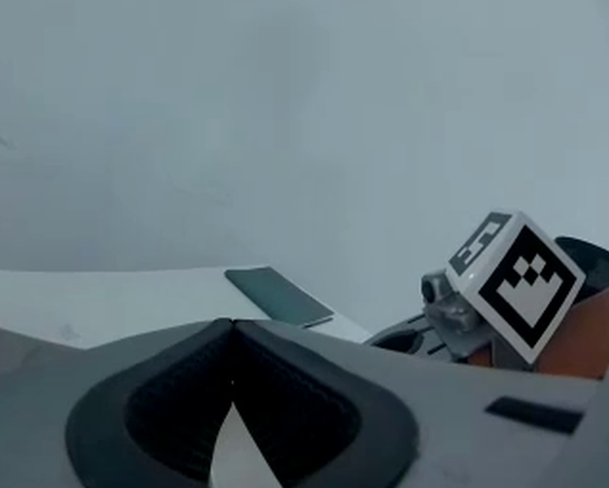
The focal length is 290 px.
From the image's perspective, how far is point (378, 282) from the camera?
0.93m

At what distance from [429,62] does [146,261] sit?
1.06 meters

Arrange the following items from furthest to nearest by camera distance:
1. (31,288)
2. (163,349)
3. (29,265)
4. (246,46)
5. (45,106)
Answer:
(246,46), (29,265), (45,106), (31,288), (163,349)

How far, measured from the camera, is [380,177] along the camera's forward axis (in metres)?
0.83

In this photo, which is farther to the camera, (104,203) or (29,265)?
(104,203)

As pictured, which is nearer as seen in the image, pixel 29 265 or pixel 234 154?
pixel 29 265

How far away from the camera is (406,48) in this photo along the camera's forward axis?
2.414 ft

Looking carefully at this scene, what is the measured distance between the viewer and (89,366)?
61 mm

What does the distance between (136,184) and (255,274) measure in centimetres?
44.4

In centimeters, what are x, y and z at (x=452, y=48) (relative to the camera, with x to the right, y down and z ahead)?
(49.2, -56.3, 75.3)

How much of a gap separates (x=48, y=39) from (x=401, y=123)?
35.81 inches

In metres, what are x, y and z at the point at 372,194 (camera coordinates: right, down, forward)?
(0.199, -0.139, 0.845)

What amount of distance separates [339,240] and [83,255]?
0.76 meters

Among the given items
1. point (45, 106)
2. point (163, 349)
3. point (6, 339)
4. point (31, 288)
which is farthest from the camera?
point (45, 106)

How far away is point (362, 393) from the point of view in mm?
68

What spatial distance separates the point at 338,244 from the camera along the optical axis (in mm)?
871

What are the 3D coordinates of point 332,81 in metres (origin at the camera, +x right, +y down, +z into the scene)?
(0.095, -0.446, 0.736)

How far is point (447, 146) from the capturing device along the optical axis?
2.734 ft

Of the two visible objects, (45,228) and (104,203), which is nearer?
(45,228)

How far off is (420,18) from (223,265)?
964 millimetres

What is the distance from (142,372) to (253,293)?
0.56 m

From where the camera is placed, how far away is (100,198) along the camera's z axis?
723mm

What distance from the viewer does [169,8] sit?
1.972 ft
